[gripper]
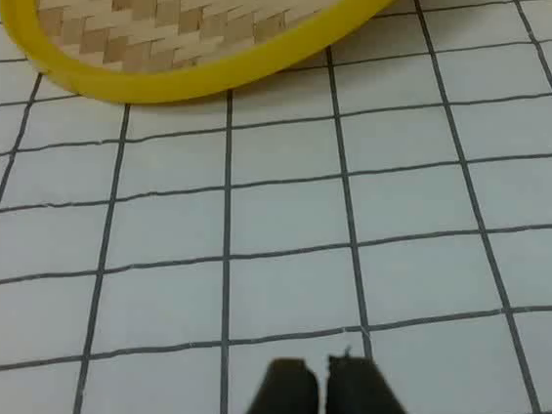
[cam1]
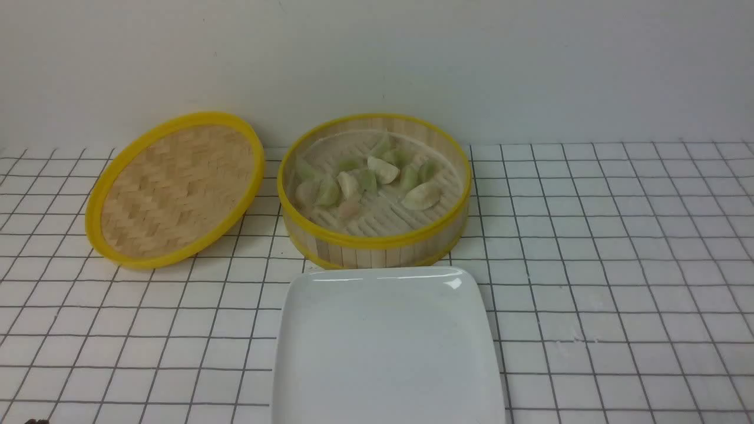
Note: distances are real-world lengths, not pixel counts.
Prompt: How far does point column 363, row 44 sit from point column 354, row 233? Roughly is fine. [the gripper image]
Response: Straight line: 128 mm.

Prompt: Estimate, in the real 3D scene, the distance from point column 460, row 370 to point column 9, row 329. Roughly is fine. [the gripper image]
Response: 153 mm or so.

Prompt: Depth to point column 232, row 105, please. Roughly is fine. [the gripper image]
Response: It's 391 mm away.

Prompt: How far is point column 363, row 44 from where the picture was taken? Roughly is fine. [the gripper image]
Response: Roughly 416 mm.

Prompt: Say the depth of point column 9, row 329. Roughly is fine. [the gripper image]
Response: Close to 307 mm.

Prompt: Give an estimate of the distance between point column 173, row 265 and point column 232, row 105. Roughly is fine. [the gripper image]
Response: It comes to 97 mm.

